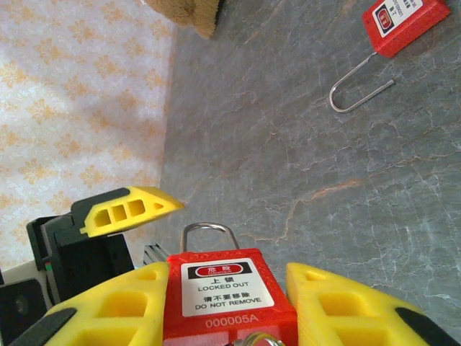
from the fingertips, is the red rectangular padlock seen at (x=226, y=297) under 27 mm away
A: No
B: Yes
B
